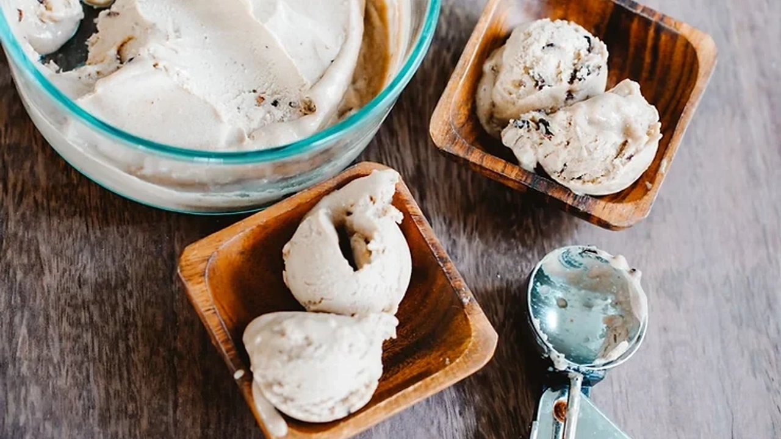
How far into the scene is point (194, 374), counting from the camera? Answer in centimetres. 58.4
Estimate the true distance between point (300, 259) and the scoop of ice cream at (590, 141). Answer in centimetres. 13.1
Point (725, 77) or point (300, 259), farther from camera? point (725, 77)
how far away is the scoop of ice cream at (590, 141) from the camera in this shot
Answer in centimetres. 59.3
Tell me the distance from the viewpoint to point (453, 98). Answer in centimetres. 60.4
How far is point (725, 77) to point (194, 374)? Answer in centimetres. 28.0
